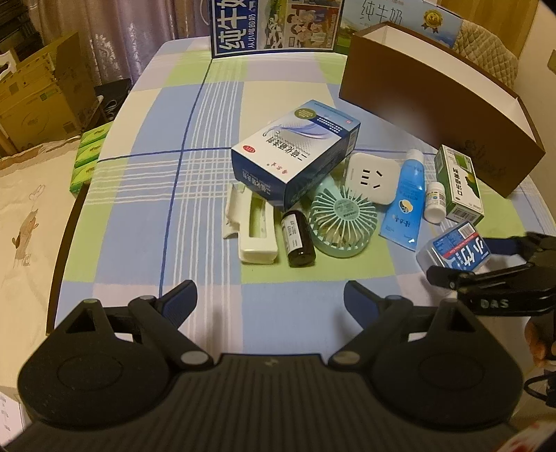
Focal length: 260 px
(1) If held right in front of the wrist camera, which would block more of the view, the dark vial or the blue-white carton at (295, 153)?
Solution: the blue-white carton
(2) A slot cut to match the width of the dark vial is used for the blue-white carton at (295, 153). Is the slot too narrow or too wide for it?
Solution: too narrow
